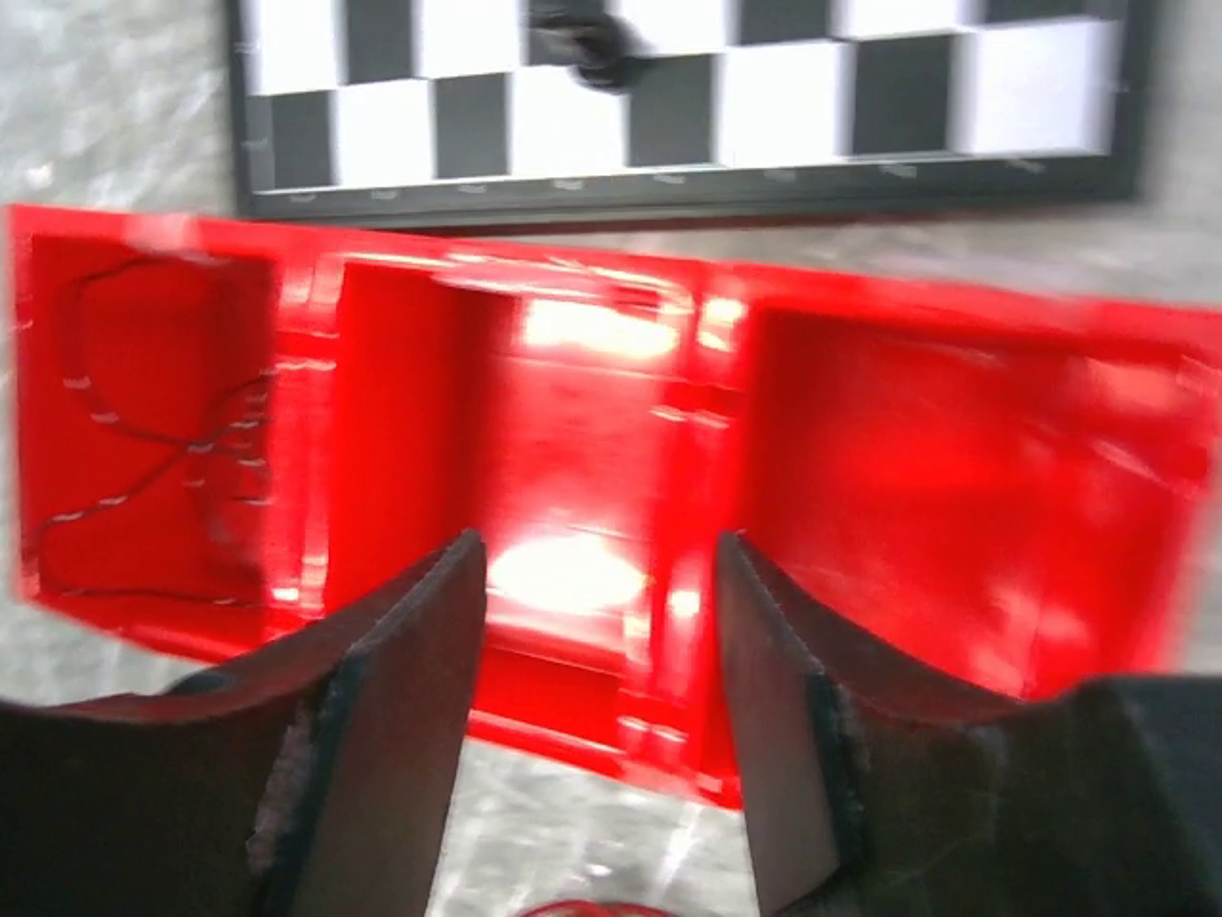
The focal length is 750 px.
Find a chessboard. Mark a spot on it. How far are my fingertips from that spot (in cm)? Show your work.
Where the fingertips would meet: pixel (599, 549), depth: about 14.9 cm
Chessboard: pixel (688, 96), depth: about 24.1 cm
Forward = object depth - fingertip depth = 24.1 - 14.9 = 9.2 cm
Right of the fingertips: about 2.5 cm
Down from the fingertips: about -13.4 cm
Distance = sqrt(forward^2 + right^2 + down^2) = sqrt(9.2^2 + 2.5^2 + (-13.4)^2) = 16.4 cm
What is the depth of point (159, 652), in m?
0.293
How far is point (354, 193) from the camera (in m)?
0.278
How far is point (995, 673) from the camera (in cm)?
25.6
